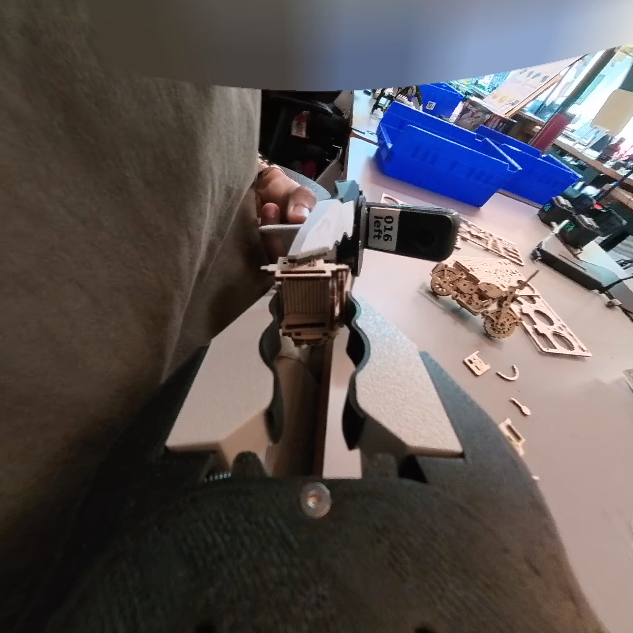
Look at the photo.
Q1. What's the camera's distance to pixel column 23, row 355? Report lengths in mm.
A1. 81 mm

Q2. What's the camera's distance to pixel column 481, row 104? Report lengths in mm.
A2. 958 mm

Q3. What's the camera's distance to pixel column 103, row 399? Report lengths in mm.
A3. 110 mm

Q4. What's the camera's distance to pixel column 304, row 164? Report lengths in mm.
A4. 1079 mm

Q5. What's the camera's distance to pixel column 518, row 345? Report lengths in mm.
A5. 350 mm

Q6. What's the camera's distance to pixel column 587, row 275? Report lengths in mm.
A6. 522 mm

